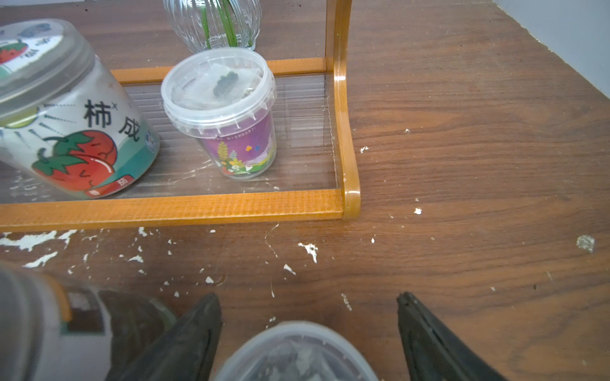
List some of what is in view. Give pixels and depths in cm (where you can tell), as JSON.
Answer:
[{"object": "shelf", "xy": [198, 208], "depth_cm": 15.6}, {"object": "clear cup", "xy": [297, 349]}]

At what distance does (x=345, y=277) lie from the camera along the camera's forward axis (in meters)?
0.149

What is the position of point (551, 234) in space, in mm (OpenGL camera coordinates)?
(185, -34, -160)

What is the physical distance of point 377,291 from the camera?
0.474ft

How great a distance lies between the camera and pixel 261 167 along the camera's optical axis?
17.2 centimetres

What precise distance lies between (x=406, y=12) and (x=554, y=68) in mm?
213

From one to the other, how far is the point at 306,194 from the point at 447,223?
0.370 ft

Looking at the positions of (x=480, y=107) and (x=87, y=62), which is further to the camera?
(x=480, y=107)

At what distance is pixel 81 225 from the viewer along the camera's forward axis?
0.498 feet

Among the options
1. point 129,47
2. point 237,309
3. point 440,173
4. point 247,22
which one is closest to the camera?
point 237,309

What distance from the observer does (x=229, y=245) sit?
16.4 cm

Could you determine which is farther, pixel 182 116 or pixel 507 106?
pixel 507 106

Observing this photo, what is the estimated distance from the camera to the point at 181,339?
0.225 feet

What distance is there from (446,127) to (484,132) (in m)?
0.035

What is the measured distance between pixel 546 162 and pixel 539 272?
106 mm

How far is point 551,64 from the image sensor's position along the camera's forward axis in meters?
0.267

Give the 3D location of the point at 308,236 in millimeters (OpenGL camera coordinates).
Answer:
(2, -36, -165)

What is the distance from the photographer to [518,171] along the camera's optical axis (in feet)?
0.620
